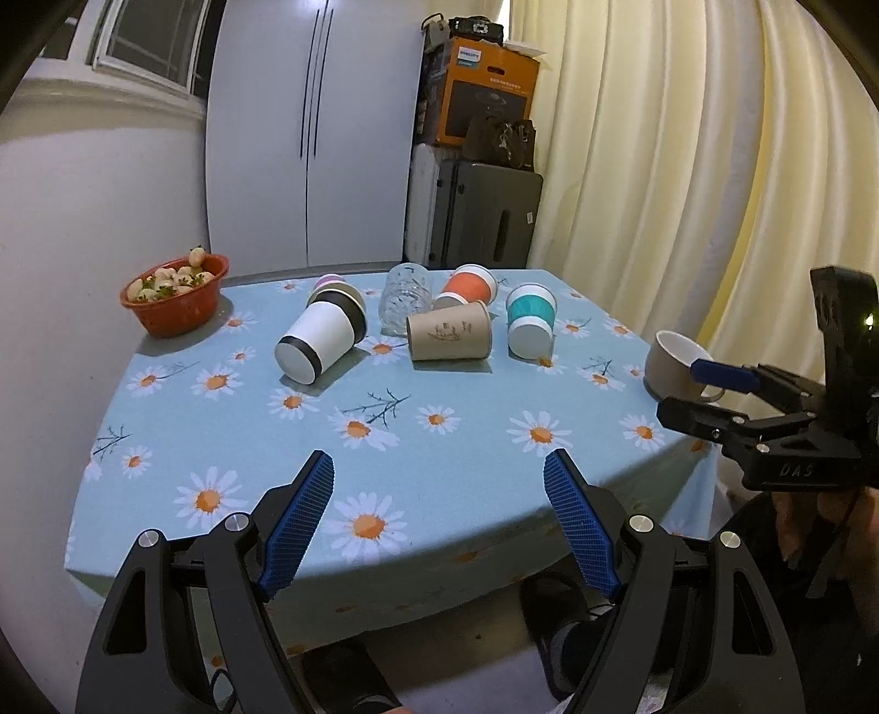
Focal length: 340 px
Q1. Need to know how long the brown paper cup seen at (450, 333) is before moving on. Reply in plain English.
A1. It's about 9.1 cm long.

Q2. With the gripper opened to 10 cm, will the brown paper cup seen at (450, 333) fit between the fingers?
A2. Yes

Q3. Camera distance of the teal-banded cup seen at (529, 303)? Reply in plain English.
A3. Approximately 42.1 cm.

